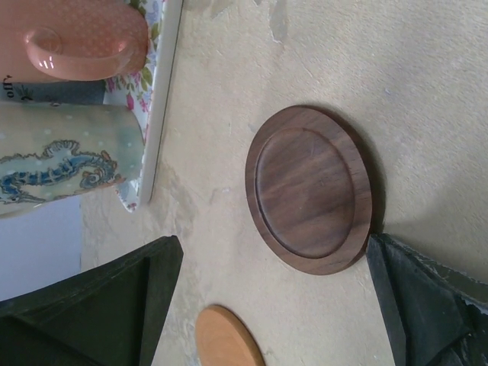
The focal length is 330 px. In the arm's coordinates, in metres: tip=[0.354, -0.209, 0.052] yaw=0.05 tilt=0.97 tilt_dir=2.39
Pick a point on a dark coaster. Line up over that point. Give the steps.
Dark coaster: pixel (308, 190)
Going straight down, the gripper lands at: (319, 227)
Gap right in the picture ≈ -0.007 m
Gap up in the picture ≈ 0.018 m
Picture right, in the arm's axes = (cos(yaw), sin(yaw)) = (cos(0.05), sin(0.05)) = (0.999, 0.050)
Picture up, in the arm's axes = (-sin(yaw), cos(yaw)) = (-0.050, 0.999)
Move = gap right · picture right + gap up · picture up = -0.007 · (0.999, 0.050) + 0.018 · (-0.050, 0.999) = (-0.008, 0.018) m
Target = tip + move = (0.354, -0.209) + (-0.008, 0.018) = (0.346, -0.191) m
Distance to move = √((-0.008)² + 0.018²) = 0.01970 m
Lined up to begin with (within 0.02 m)? 0.01970 < 0.02, so yes
